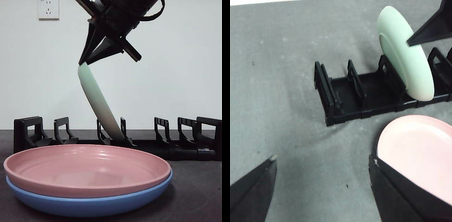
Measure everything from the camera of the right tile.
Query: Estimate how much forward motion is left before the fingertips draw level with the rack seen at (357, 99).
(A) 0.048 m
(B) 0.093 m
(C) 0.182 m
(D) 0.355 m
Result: D
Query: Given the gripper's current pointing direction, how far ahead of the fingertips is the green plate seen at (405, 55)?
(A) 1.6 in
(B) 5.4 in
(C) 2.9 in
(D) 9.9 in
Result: D
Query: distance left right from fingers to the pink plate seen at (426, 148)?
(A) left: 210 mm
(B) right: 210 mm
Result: B
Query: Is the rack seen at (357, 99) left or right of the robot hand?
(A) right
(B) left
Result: A
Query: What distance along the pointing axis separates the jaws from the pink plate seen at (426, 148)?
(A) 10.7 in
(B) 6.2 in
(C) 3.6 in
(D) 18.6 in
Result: A
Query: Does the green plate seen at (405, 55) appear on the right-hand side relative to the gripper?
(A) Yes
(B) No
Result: A
